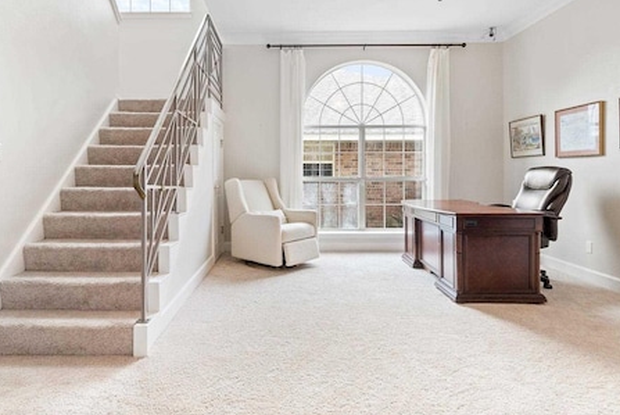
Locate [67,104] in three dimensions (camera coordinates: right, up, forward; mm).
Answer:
(-2196, 929, 3461)

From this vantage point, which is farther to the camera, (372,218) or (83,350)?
(372,218)

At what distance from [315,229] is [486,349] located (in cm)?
254

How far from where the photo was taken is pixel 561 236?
4.62 m

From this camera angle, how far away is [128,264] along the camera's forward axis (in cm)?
287

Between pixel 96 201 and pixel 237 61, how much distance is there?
9.48 ft

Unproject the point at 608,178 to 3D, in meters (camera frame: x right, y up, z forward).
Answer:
(2.71, 0.29, 3.93)

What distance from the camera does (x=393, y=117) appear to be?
18.9 ft

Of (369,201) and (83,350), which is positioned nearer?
(83,350)

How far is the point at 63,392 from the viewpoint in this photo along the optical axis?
1952mm

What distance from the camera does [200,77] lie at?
4.14 meters

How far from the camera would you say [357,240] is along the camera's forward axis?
5589 mm

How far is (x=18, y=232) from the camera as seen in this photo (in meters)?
2.80

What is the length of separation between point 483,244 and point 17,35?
387cm

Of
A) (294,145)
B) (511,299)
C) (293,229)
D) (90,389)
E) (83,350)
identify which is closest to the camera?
(90,389)

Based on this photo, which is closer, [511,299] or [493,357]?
[493,357]

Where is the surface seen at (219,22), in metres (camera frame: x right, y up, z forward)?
(-1.14, 2.33, 4.89)

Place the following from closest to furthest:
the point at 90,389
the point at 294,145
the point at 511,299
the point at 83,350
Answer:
1. the point at 90,389
2. the point at 83,350
3. the point at 511,299
4. the point at 294,145

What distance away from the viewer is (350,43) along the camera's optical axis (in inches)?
213

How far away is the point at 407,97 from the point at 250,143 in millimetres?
2301

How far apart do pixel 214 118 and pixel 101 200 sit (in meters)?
1.71

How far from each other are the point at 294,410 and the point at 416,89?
15.7 feet

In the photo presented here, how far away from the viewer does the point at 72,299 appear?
8.48ft
